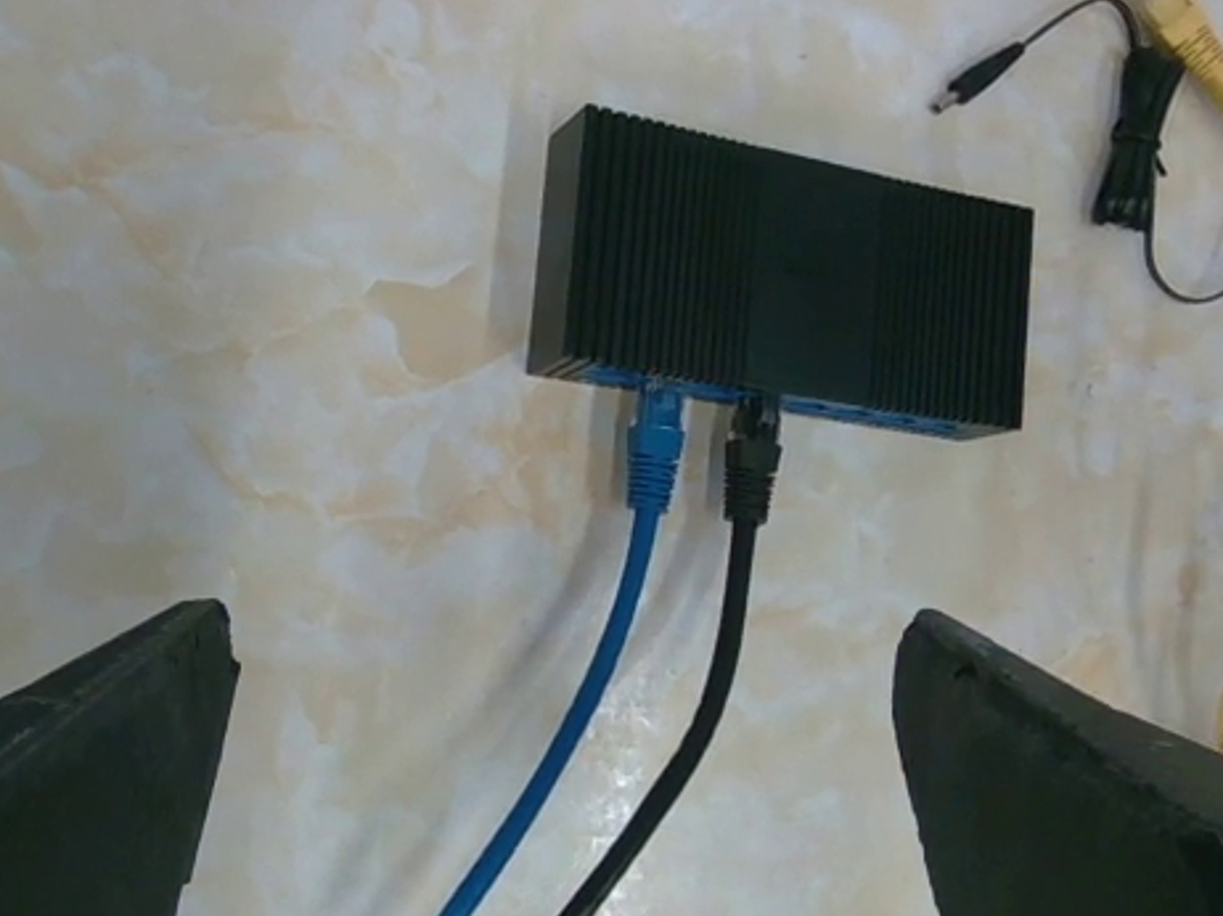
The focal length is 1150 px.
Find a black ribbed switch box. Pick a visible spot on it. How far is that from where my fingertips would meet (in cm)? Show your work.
Where the fingertips would meet: at (550, 638), depth ≈ 14.9 cm
Black ribbed switch box: at (753, 271), depth ≈ 29.9 cm
Forward = object depth - fingertip depth = 29.9 - 14.9 = 15.0 cm
Right of the fingertips ≈ 5.3 cm
Down from the fingertips ≈ -7.6 cm
Distance = √(forward² + right² + down²) = √(15.0² + 5.3² + (-7.6)²) = 17.6 cm
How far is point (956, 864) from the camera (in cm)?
12.3
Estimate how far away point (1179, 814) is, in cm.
8.2
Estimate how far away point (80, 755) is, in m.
0.104
